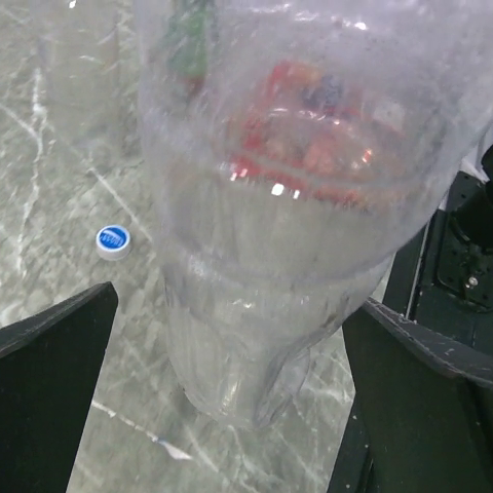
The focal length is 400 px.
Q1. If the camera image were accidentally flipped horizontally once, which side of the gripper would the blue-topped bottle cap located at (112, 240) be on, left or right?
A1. right

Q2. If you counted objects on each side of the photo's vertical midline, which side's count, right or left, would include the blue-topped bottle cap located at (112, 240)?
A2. left

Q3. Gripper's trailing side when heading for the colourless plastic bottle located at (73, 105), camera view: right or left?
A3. right

